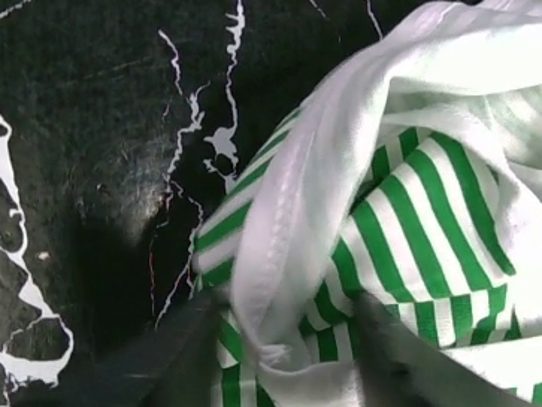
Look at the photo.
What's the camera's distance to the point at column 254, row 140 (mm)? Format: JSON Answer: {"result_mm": 191}
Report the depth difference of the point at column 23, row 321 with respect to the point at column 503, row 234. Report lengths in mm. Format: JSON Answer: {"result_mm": 33}
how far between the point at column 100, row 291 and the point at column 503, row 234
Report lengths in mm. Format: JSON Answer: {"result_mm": 115}
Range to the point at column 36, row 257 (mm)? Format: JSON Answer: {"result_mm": 169}
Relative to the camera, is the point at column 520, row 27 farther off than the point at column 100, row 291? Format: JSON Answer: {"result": false}
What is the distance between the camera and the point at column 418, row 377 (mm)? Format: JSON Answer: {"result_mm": 88}
